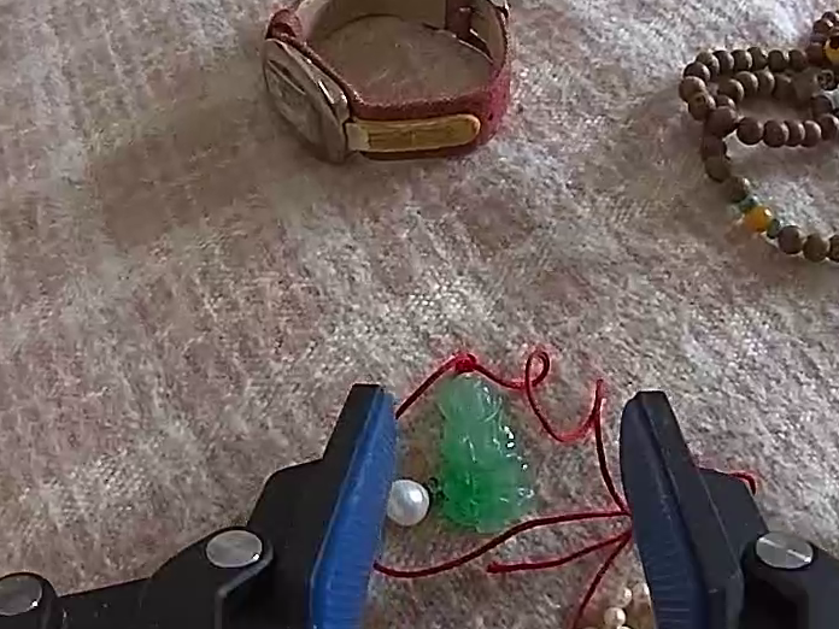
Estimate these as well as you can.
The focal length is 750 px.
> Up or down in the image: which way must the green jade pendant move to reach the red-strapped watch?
up
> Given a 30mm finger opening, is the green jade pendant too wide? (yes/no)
No
